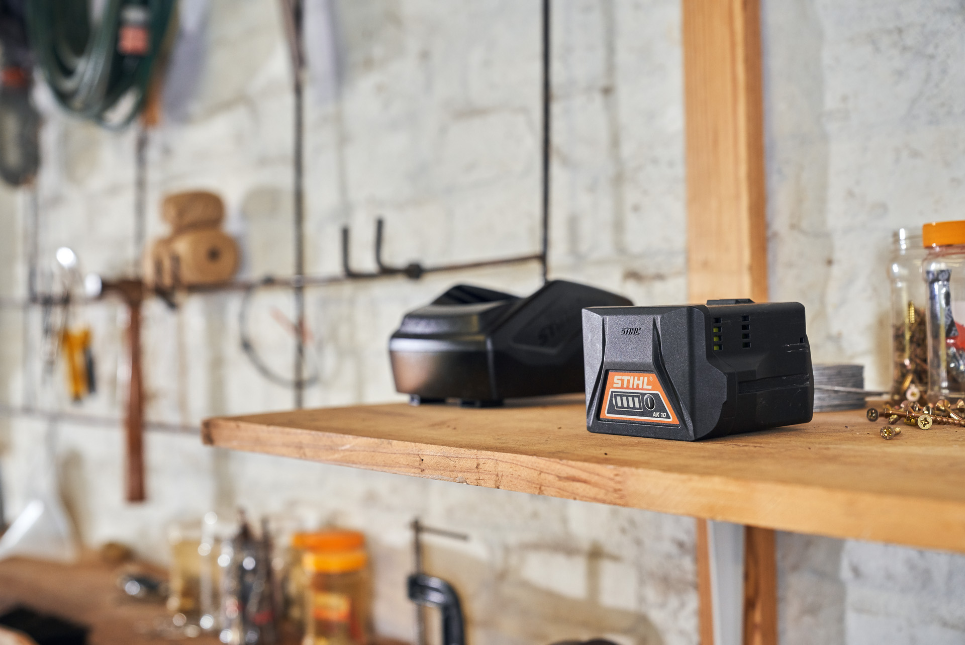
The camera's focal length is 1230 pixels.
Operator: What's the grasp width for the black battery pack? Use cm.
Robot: Approx. 8 cm
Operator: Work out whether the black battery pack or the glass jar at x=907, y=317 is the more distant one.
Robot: The glass jar
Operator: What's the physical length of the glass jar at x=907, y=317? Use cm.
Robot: Approx. 12 cm
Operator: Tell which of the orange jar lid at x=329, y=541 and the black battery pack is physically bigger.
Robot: The black battery pack
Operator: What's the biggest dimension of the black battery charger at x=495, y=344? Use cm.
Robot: Approx. 18 cm
